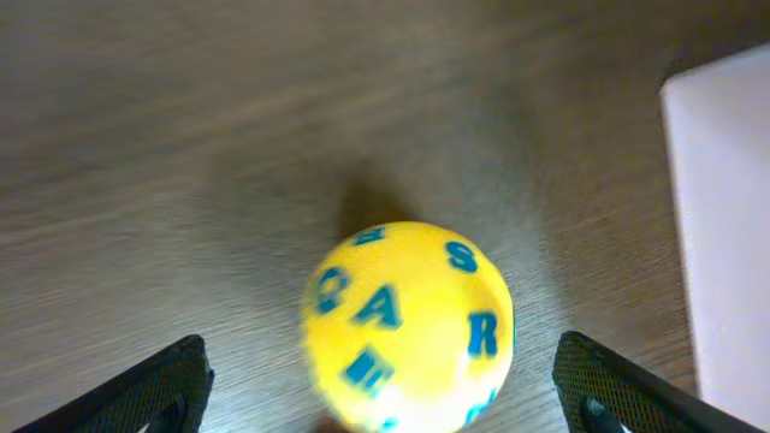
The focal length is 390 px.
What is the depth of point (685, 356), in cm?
18.2
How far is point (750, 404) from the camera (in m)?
0.155
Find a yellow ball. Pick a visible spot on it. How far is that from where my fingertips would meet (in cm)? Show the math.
Where the fingertips would meet: at (384, 355), depth ≈ 9.5 cm
Yellow ball: at (410, 325), depth ≈ 9.8 cm
Forward = object depth − fingertip depth = 9.8 − 9.5 = 0.3 cm
Right of the fingertips ≈ 0.7 cm
Down from the fingertips ≈ -0.7 cm
Distance = √(forward² + right² + down²) = √(0.3² + 0.7² + (-0.7)²) = 1.0 cm
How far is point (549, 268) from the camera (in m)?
0.167
